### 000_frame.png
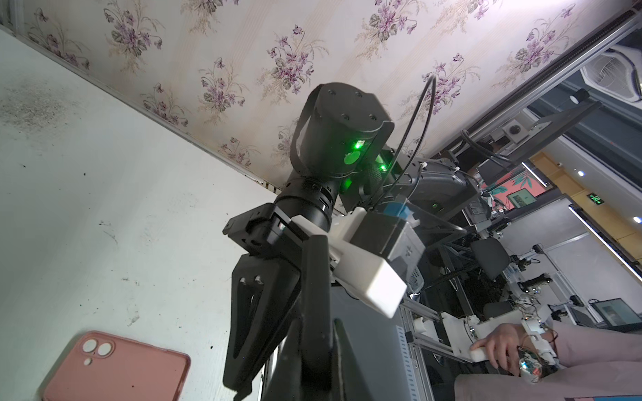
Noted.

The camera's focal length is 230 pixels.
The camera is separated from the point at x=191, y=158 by fifty-nine centimetres.
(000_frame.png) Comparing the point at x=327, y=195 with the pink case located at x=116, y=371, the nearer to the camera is the point at x=327, y=195.
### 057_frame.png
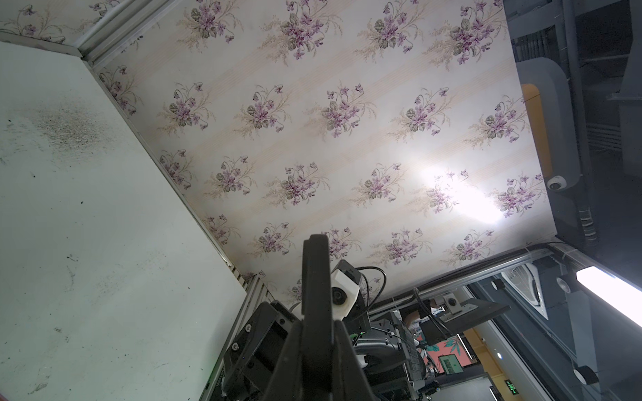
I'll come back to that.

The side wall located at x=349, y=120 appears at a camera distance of sixty-five centimetres.
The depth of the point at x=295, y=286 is eighty-five centimetres.
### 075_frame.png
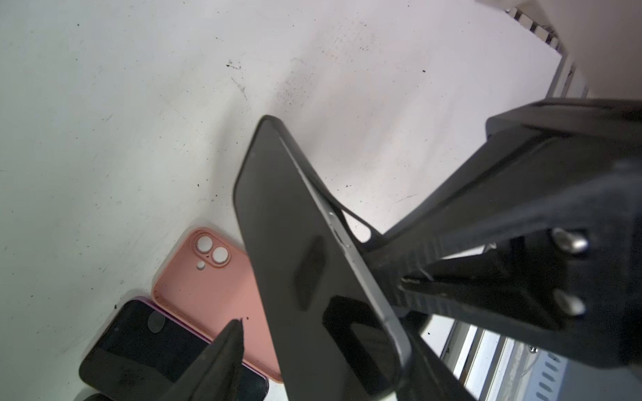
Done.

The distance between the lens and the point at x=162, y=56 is twenty-four centimetres.
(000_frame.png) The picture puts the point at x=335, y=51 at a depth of fifty-six centimetres.
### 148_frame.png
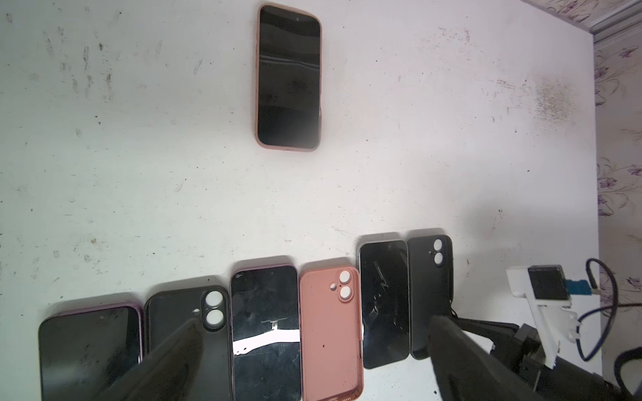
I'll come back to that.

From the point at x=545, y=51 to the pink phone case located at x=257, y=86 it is fifty-four centimetres.
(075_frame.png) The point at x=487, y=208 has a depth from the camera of seven centimetres.
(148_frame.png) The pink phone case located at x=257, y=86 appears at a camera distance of twenty-five centimetres.
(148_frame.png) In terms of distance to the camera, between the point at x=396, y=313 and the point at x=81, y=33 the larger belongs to the point at x=396, y=313.
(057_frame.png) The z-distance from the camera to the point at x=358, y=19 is fifty-seven centimetres.
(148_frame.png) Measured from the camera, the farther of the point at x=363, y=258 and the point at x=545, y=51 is the point at x=545, y=51.
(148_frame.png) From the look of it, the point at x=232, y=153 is twenty-five centimetres from the camera.
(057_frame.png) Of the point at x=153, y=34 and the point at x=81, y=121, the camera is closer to the point at x=81, y=121.
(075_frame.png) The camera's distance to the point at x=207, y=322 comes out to twenty-one centimetres.
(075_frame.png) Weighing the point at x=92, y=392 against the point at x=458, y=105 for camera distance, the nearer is the point at x=92, y=392.
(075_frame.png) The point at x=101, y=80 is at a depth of twenty-three centimetres.
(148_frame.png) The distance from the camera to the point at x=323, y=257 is twenty-eight centimetres.
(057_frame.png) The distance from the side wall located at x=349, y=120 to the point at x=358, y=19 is twenty-two centimetres.
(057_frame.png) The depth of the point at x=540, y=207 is seventy-one centimetres.
